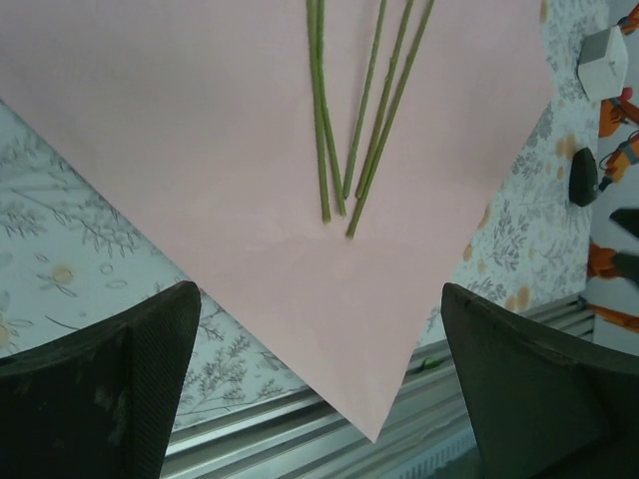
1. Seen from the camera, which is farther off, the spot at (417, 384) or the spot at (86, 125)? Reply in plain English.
The spot at (417, 384) is further.
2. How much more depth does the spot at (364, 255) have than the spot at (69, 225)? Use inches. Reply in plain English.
5.7 inches behind.
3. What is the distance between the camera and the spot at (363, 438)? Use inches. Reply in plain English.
I'd estimate 15.3 inches.
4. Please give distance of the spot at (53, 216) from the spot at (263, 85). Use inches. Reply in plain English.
Approximately 6.4 inches.
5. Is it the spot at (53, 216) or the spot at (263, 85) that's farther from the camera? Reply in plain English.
The more distant is the spot at (263, 85).
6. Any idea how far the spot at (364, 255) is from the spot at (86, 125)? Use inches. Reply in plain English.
Straight line: 9.5 inches.
